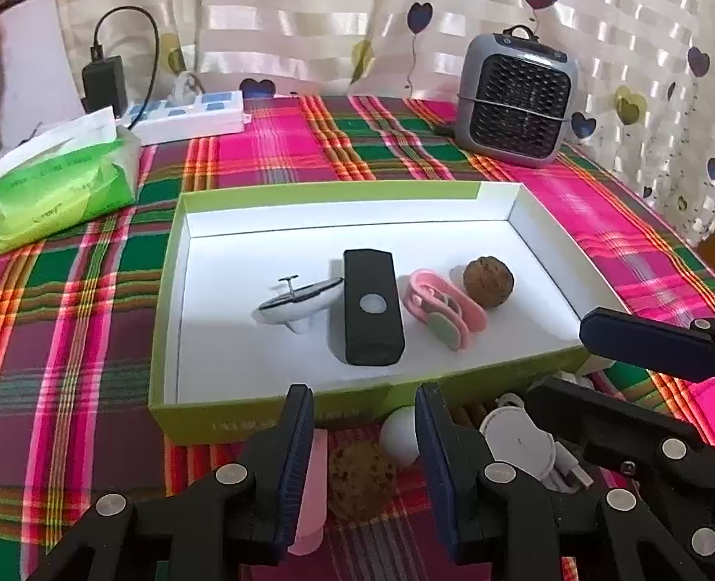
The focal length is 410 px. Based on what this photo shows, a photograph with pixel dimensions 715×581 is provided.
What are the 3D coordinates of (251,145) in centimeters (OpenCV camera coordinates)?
(-10.3, -14.0, 36.6)

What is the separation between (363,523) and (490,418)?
0.214ft

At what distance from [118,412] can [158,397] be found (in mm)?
45

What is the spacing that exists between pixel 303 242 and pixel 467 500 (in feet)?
0.686

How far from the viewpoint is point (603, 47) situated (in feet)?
1.460

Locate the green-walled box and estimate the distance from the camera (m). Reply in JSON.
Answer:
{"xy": [164, 306], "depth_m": 0.172}

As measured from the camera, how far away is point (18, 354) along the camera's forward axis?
17.2 centimetres

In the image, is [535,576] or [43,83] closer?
[535,576]

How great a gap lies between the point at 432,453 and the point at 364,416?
7.8 cm

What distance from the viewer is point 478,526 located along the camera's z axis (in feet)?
0.219

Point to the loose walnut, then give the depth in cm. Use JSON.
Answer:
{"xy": [361, 478], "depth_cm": 13.2}

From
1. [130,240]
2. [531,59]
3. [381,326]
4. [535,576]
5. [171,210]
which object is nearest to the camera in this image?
[535,576]

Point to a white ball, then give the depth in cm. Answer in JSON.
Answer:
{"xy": [402, 436], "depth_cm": 15.1}

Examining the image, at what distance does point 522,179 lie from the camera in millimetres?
373

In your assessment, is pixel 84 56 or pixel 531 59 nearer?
pixel 531 59

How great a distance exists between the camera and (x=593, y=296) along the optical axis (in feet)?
0.726

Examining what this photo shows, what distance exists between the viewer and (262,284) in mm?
229

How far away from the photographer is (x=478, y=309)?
21.1cm

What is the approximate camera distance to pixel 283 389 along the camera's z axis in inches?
7.17

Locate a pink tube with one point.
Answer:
[311, 493]

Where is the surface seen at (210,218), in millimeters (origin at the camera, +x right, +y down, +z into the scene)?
(-94, -46, 245)

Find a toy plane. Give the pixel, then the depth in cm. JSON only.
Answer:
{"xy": [296, 302], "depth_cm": 19.1}

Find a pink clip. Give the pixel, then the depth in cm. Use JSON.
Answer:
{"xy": [445, 309], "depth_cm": 20.6}
